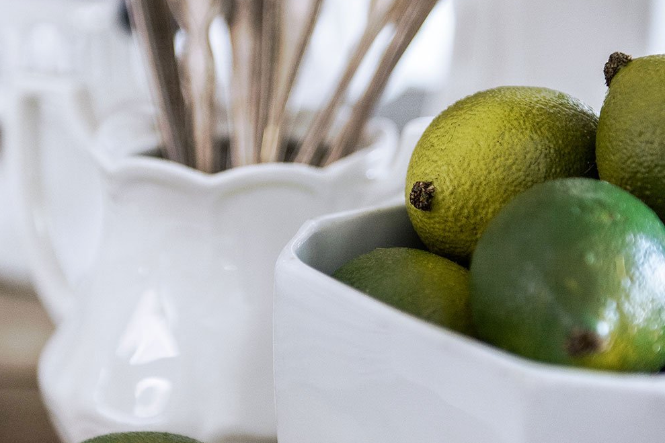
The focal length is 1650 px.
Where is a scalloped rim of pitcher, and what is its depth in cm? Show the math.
Location: (259, 171)
Opposite edges: (101, 166), (395, 154)
Span in the image = sqrt((395 - 101)**2 + (166 - 154)**2) = 294 px
Physical span ~ 8.2 cm
Depth = focal length * physical span / span in the image = 1650 * 8.2 / 294 = 46.0 cm
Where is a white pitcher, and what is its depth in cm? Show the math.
Location: (170, 277)
Opposite edges: (139, 117), (187, 433)
Span in the image = sqrt((187 - 139)**2 + (433 - 117)**2) = 320 px
Physical span ~ 9.0 cm
Depth = focal length * physical span / span in the image = 1650 * 9.0 / 320 = 46.4 cm
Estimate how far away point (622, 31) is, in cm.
50.1
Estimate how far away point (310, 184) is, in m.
0.460
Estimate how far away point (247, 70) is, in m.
0.519
